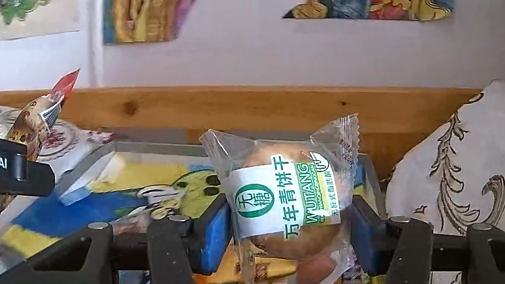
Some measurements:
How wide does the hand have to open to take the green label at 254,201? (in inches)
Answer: Roughly 0.5in.
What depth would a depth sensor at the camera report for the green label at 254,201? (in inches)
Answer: The depth is 4.8in.
